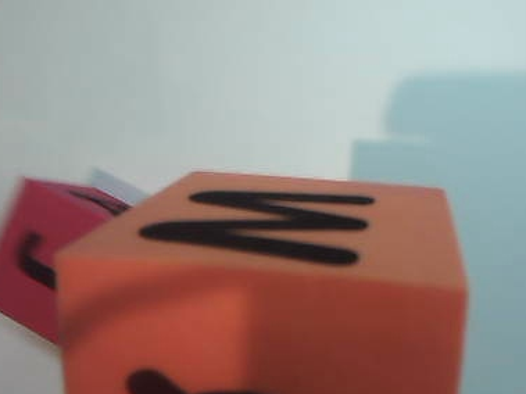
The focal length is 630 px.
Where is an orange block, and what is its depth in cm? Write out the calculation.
Pixel: (260, 328)
Edge pixels: (60, 330), (462, 330)
Apparent span = 462 - 60 = 402 px
Actual span ≈ 5.0 cm
Distance = focal length * actual span / apparent span = 630 * 5.0 / 402 = 7.8 cm
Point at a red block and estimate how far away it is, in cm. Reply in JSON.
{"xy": [50, 215], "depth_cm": 24.8}
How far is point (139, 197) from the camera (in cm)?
29.1
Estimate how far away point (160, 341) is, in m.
0.08
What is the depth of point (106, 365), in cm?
7.9
